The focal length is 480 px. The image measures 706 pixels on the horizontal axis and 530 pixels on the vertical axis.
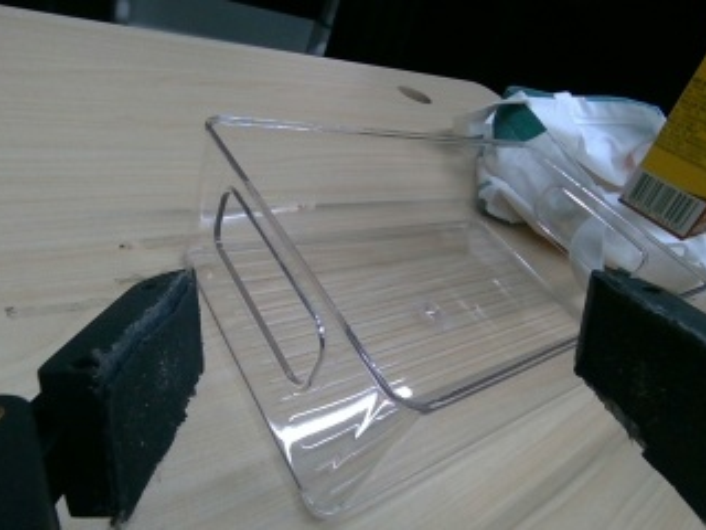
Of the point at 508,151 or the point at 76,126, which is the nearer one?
the point at 76,126

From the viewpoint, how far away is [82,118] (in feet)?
1.064

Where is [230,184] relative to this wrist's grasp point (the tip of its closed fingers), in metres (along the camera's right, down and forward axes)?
(-0.060, -0.041, 0.086)

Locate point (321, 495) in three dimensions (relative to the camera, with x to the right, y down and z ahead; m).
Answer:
(-0.013, 0.090, 0.187)

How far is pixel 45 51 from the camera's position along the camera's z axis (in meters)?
0.372

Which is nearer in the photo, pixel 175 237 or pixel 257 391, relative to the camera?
pixel 257 391

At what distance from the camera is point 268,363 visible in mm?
226

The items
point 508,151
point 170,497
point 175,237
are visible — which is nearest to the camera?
point 170,497

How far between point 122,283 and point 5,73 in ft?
0.714

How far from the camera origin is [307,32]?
135.7 cm

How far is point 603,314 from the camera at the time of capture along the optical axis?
3.57 inches

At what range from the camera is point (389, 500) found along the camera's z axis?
0.643 feet

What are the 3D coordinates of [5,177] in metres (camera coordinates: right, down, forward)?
(-0.188, -0.047, 0.256)

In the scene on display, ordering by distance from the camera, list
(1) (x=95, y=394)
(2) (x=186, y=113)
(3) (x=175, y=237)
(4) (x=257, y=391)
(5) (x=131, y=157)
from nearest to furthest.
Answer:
(1) (x=95, y=394)
(4) (x=257, y=391)
(3) (x=175, y=237)
(5) (x=131, y=157)
(2) (x=186, y=113)

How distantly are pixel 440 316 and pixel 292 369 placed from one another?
11.3 cm

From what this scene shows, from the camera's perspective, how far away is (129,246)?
0.823 ft

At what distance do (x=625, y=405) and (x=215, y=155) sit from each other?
17.9cm

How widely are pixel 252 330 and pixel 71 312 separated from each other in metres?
0.080

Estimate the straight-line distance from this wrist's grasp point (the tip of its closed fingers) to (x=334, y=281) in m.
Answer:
0.177

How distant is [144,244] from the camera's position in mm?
256

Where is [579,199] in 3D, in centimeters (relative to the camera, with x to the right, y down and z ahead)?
(18.4, -5.3, 39.1)

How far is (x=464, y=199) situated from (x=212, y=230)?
269mm

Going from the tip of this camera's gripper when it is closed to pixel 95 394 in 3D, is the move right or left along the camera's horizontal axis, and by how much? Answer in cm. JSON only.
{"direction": "left", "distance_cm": 4.1}

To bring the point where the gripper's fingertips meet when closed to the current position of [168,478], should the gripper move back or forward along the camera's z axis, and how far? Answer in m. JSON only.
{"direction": "forward", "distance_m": 0.058}

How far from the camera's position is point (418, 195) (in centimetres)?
41.6

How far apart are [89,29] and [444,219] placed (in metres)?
0.362

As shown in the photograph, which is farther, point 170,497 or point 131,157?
point 131,157
